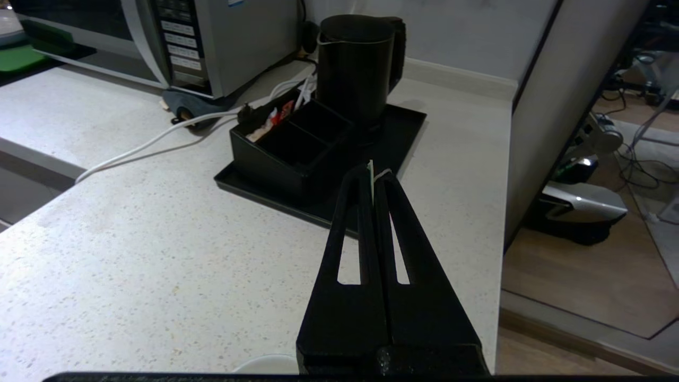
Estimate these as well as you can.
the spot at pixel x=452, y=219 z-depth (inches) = 19.6
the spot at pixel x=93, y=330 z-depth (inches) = 13.6
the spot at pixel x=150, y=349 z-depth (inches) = 13.3
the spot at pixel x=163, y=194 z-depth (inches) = 19.5
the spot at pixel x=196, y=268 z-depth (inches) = 16.1
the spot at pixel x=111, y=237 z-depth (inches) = 17.1
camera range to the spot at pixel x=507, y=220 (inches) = 39.6
